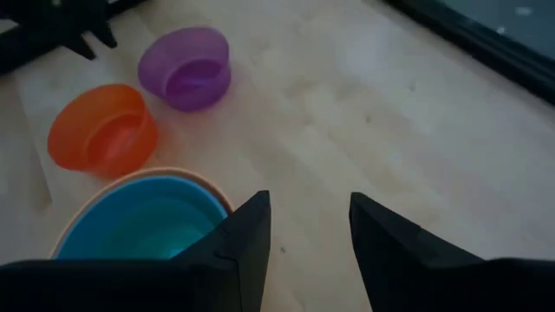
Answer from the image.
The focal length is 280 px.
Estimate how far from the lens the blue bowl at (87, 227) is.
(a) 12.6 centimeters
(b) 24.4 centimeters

b

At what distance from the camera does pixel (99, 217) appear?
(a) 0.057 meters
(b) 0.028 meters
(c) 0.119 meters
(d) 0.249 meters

d

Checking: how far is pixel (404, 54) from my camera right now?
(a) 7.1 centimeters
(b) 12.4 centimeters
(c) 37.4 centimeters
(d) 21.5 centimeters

c

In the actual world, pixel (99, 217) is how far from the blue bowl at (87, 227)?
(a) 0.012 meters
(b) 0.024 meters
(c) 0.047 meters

a

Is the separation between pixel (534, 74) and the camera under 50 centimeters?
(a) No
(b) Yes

b

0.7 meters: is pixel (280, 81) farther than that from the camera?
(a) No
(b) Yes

a

